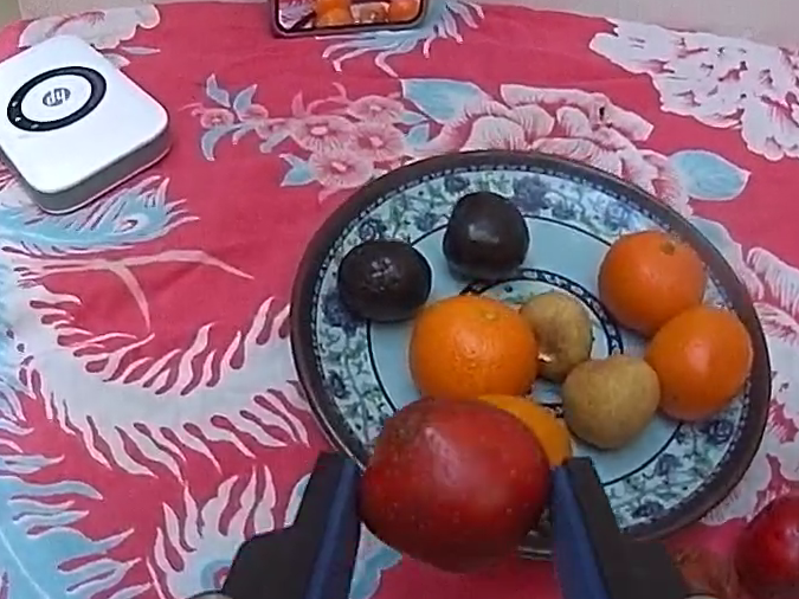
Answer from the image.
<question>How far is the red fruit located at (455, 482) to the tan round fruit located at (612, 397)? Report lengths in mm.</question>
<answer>89mm.</answer>
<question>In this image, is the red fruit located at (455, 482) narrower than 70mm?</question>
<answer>Yes.</answer>
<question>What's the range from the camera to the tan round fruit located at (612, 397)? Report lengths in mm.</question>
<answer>188mm.</answer>
